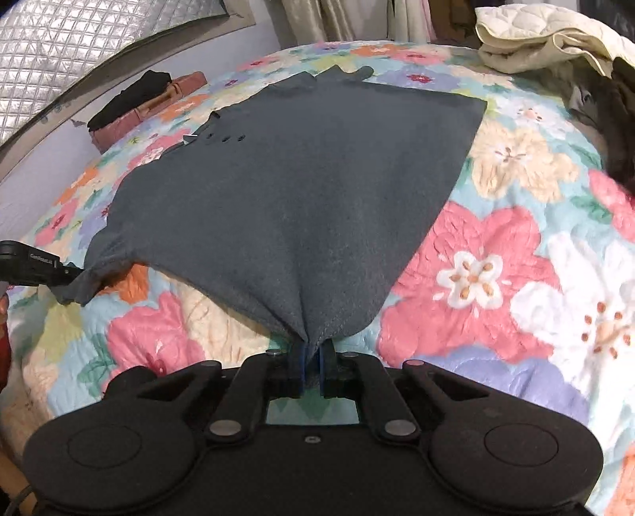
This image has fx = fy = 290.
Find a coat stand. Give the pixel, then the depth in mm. This photo doesn't show any coat stand.
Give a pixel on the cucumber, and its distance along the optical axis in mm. I don't see the cucumber anywhere in the frame.
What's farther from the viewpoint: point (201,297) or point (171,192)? Probably point (171,192).
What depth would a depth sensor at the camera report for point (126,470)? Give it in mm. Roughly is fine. The camera is 37 mm from point (126,470).
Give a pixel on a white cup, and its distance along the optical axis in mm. This photo doesn't show any white cup.
